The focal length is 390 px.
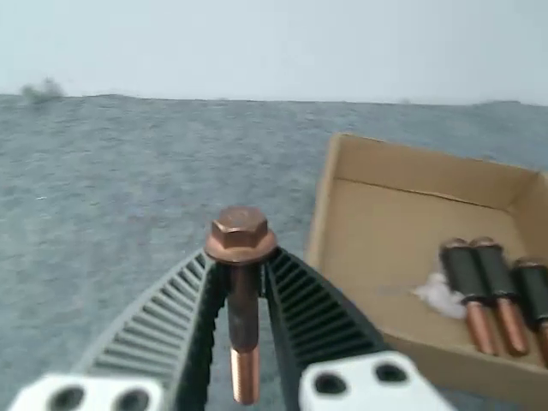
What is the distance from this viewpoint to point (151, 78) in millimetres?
425

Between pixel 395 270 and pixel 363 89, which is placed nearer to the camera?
pixel 395 270

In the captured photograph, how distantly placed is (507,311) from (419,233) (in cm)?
9.0

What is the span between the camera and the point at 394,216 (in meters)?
0.33

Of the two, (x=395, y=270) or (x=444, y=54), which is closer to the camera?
(x=395, y=270)

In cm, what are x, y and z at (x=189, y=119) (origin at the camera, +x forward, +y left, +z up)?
(46.0, 10.0, 10.4)

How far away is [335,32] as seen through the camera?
40.6 centimetres

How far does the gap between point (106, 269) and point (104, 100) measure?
0.27m

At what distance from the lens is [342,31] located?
40.6cm

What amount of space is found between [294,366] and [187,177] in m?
0.31

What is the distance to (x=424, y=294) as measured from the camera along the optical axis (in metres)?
0.26

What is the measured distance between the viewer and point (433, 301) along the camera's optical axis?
0.823 ft

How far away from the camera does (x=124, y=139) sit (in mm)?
420

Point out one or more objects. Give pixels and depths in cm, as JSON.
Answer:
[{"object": "copper bolt", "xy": [241, 241], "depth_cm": 11.4}]

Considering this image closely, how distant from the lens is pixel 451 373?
199 millimetres

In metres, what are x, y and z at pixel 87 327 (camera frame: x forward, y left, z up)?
(0.231, 0.111, -0.072)

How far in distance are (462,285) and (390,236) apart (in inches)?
2.77

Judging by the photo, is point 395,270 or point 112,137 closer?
point 395,270
